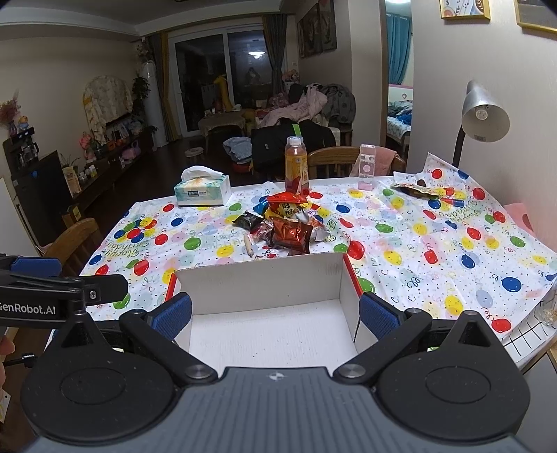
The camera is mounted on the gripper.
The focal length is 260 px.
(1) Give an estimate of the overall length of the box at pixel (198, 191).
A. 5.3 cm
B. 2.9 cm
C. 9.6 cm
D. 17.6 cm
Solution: D. 17.6 cm
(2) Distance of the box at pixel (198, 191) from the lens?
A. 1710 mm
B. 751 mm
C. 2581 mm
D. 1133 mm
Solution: B. 751 mm
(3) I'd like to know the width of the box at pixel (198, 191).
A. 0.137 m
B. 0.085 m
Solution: B. 0.085 m
